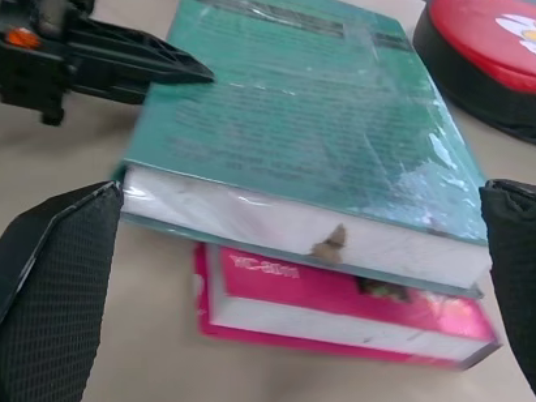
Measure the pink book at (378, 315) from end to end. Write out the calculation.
Actual size ≈ 14.1 cm
Edge pixels: (198, 289), (495, 332)
Size in pixels = √((495 − 198)² + (332 − 289)²) = 300 px
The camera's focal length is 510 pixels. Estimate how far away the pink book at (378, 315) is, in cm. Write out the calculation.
Distance from the camera = focal length × actual size ÷ size in pixels = 510 × 14.1 ÷ 300 = 24.0 cm
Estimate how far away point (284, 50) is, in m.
0.278
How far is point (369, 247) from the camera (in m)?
0.225
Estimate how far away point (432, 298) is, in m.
0.241
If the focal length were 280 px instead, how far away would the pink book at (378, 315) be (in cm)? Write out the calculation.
Distance from the camera = focal length × actual size ÷ size in pixels = 280 × 14.1 ÷ 300 = 13.2 cm
